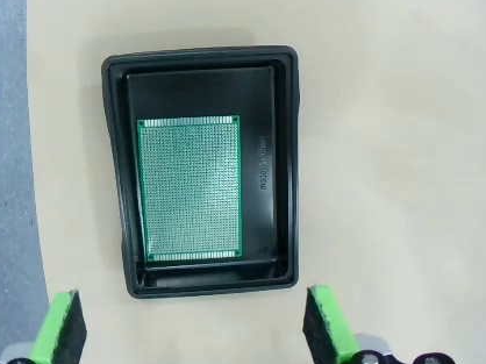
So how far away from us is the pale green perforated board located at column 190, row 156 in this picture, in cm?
I'd estimate 32.6 cm.

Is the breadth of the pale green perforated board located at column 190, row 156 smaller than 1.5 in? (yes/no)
No

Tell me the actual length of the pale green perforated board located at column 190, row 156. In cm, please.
11.7 cm, roughly.

